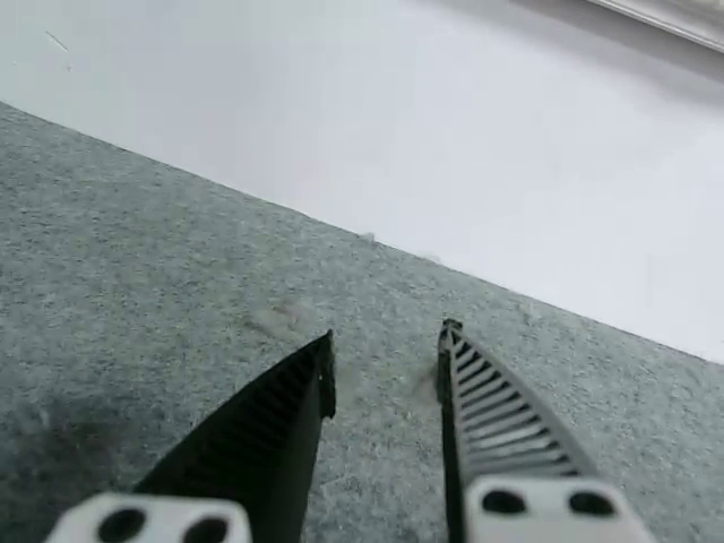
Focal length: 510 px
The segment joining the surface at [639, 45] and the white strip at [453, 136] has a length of 143 mm.
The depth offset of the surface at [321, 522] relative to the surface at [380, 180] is -215 mm.
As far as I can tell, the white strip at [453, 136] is 415 mm from the camera.
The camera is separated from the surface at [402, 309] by 388 mm.
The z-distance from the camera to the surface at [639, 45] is 364 mm.
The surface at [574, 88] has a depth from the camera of 385 mm.
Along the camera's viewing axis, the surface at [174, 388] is 262 mm out.
